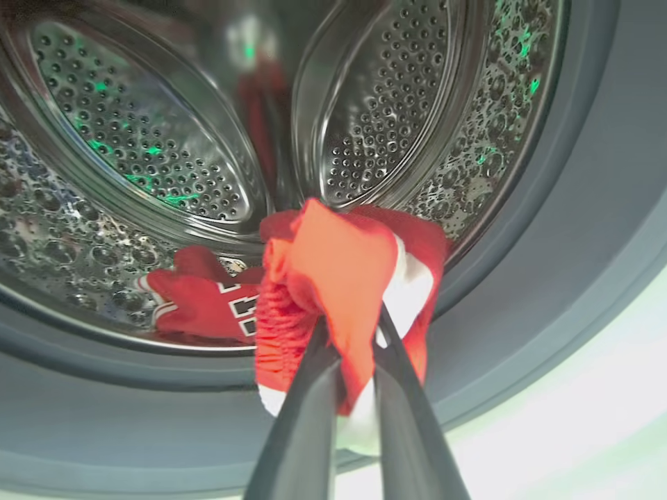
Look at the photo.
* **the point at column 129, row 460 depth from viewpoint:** 0.140 m
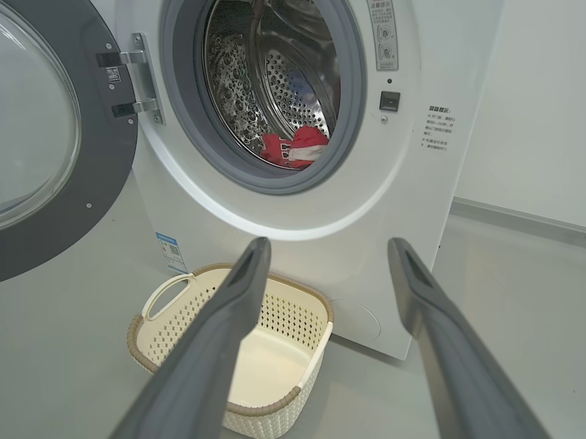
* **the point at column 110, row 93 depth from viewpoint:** 0.433 m
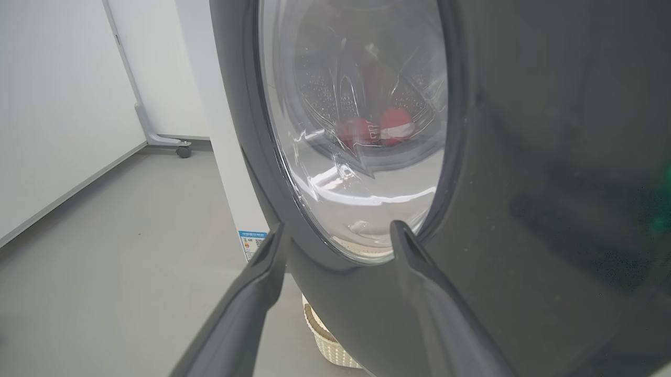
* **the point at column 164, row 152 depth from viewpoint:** 1.112 m
